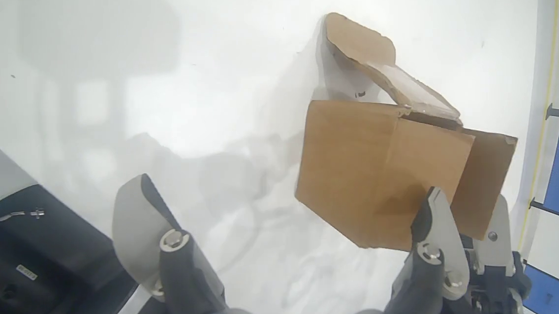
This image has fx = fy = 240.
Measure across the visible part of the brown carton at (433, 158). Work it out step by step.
True span ≈ 13.8 cm
Endpoints: (307, 115), (502, 182)
Span in pixels = √((502 - 307)² + (182 - 115)²) = 206 px
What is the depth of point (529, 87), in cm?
40.9
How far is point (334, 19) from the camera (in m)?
0.165
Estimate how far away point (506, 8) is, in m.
0.286
